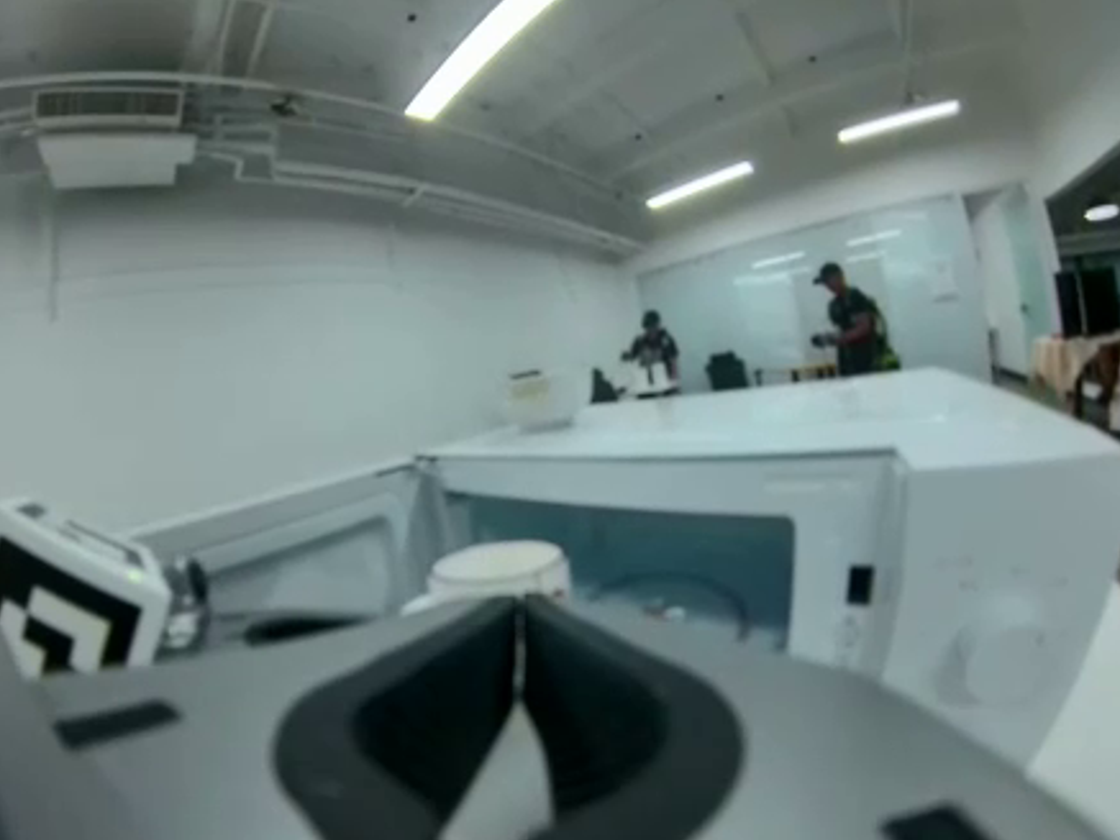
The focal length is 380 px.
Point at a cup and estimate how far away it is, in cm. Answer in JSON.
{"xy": [501, 574], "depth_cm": 17.8}
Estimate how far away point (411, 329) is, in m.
3.30
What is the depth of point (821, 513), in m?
0.15
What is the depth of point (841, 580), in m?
0.14
